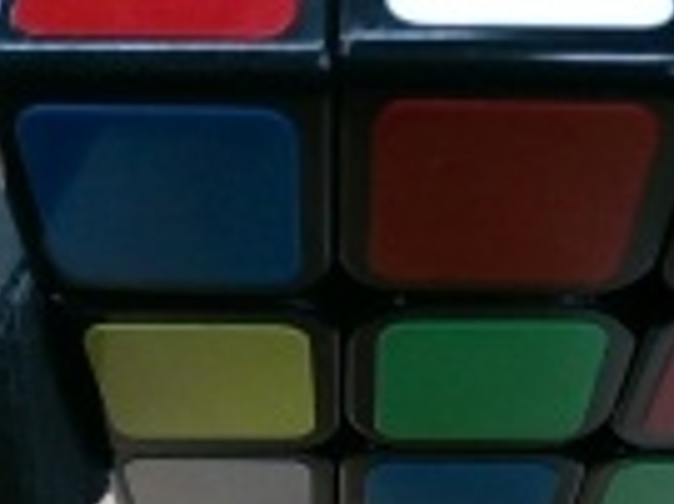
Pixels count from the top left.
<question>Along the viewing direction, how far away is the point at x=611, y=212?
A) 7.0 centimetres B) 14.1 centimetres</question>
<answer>A</answer>
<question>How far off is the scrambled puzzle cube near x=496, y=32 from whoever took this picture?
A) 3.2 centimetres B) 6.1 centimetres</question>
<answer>B</answer>
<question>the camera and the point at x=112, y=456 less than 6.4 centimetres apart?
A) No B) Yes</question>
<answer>A</answer>
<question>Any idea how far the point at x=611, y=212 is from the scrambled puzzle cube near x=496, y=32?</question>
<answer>1.6 centimetres.</answer>
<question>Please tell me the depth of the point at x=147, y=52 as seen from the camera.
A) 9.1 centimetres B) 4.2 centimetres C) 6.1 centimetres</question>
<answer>C</answer>
